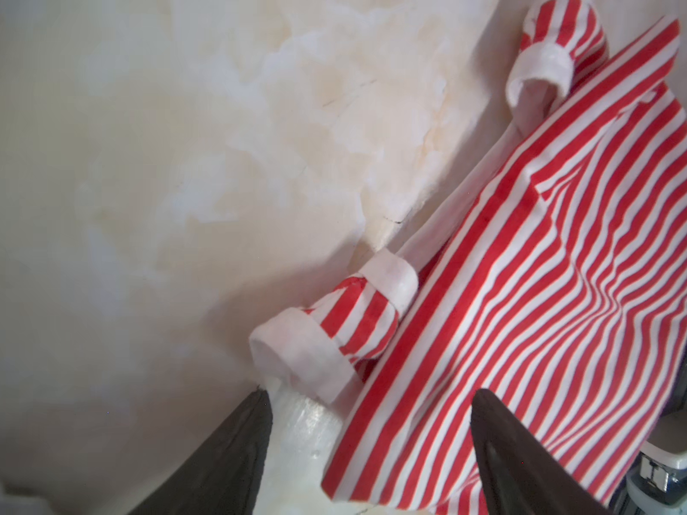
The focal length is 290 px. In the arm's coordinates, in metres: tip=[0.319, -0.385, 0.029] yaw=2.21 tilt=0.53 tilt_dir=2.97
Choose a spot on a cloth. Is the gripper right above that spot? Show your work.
Cloth: at (550, 310)
Where the gripper would land: (362, 415)
Error right in the image ~ 0.097 m
Error up in the image ~ 0.019 m
Image right, in the arm's axes = (cos(yaw), sin(yaw)) = (cos(2.21), sin(2.21)) = (-0.597, 0.803)
Image up, in the arm's axes = (-sin(yaw), cos(yaw)) = (-0.803, -0.597)
Move = error right * image right + error up * image up = 0.097 * (-0.597, 0.803) + 0.019 * (-0.803, -0.597) = (-0.073, 0.067) m
Goal = tip + move = (0.319, -0.385) + (-0.073, 0.067) = (0.246, -0.318) m
Length of the move = sqrt((-0.073)**2 + 0.067**2) = 0.099 m
Lined up (within 0.02 m)? 0.099 >= 0.02, so no
